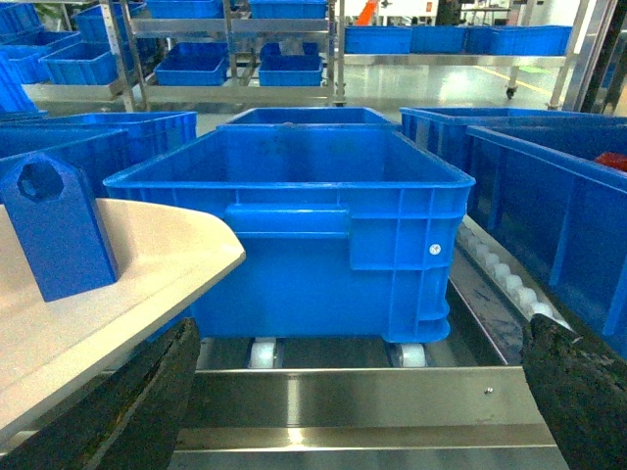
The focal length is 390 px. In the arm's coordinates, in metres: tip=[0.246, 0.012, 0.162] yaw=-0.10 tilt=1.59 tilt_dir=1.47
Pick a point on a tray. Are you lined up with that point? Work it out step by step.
Tray: at (148, 265)
Spot straight below the gripper: below the picture
Gap right in the picture ≈ -0.146 m
Gap up in the picture ≈ 0.179 m
Picture right, in the arm's axes = (cos(yaw), sin(yaw)) = (cos(-0.10), sin(-0.10)) = (0.995, -0.100)
Picture up, in the arm's axes = (-sin(yaw), cos(yaw)) = (0.100, 0.995)
Move = gap right · picture right + gap up · picture up = -0.146 · (0.995, -0.100) + 0.179 · (0.100, 0.995) = (-0.127, 0.193) m
New position = tip + move = (0.246, 0.012) + (-0.127, 0.193) = (0.119, 0.205) m
Distance to move = √((-0.127)² + 0.193²) = 0.231 m
Lined up (within 0.02 m)? 0.231 ≥ 0.02, so no
